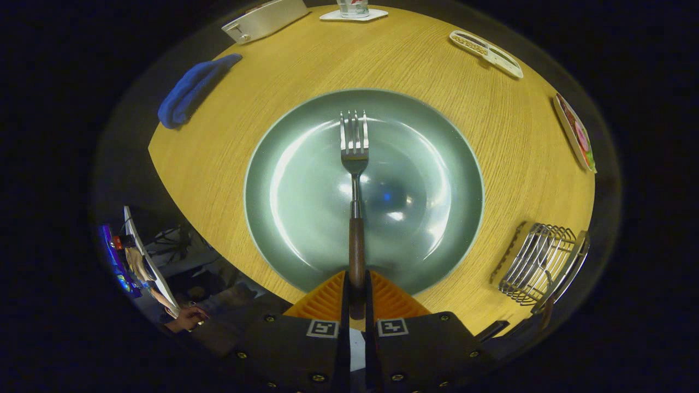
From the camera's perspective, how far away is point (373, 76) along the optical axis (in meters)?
0.149

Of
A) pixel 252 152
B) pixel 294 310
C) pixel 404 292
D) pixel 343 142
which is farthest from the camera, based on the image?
pixel 252 152

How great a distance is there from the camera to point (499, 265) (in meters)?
0.137

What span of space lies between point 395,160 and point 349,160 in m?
0.038

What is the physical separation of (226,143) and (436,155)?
0.227 metres

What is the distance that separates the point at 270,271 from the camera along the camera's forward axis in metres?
0.156

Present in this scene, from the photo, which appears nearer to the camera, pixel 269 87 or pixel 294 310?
pixel 294 310

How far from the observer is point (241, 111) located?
0.536 ft

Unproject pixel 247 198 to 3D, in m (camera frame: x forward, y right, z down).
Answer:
(0.132, -0.089, -0.005)

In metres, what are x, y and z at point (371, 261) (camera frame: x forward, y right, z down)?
(0.144, 0.014, 0.056)

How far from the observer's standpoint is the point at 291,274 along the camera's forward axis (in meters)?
0.134

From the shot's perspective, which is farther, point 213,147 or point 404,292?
point 213,147

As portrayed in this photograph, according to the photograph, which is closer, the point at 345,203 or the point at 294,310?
the point at 294,310

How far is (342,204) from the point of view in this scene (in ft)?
0.481

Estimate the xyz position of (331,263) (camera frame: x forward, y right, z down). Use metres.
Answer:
(0.146, -0.020, 0.060)

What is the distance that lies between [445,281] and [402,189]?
0.369 ft

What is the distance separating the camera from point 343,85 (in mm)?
152

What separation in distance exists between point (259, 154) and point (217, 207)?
0.099 meters

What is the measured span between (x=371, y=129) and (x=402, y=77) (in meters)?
0.097

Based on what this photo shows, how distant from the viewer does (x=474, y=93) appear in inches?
5.41

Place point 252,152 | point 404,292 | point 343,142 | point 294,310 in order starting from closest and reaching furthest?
point 294,310, point 404,292, point 343,142, point 252,152

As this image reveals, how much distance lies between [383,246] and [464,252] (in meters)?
0.068

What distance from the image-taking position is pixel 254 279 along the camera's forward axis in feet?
0.516
